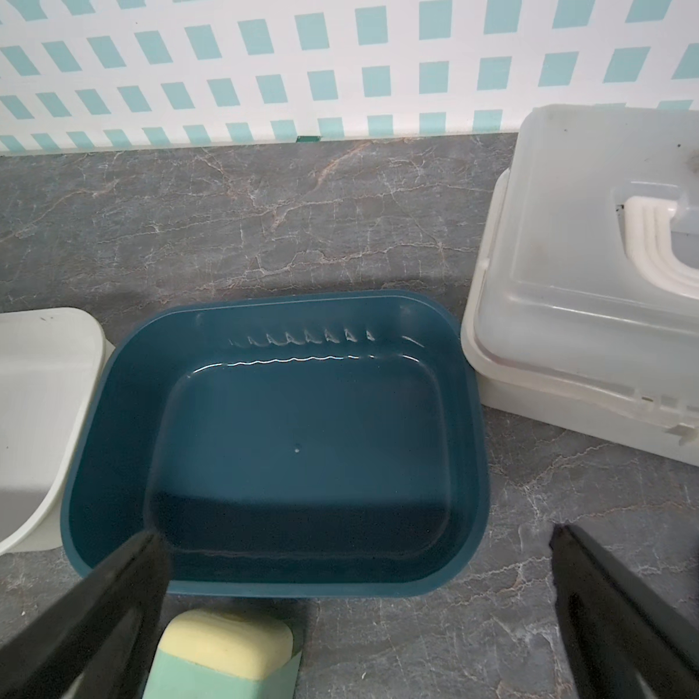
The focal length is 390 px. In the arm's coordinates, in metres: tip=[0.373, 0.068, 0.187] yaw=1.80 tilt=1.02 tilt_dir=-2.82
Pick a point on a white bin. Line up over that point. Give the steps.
White bin: at (695, 311)
Going straight down, the gripper lands at: (389, 578)
Offset right in the image ≈ 0.136 m
Offset up in the image ≈ 0.088 m
Image right, in the arm's axes = (cos(yaw), sin(yaw)) = (cos(1.80), sin(1.80)) = (-0.227, 0.974)
Image up, in the arm's axes = (-sin(yaw), cos(yaw)) = (-0.974, -0.227)
Move = offset right * image right + offset up * image up = 0.136 * (-0.227, 0.974) + 0.088 * (-0.974, -0.227) = (-0.117, 0.112) m
Goal = tip + move = (0.373, 0.068) + (-0.117, 0.112) = (0.256, 0.180) m
Length of the move = sqrt((-0.117)^2 + 0.112^2) = 0.162 m
Lined up before moving (within 0.02 m)? 0.162 >= 0.02, so no
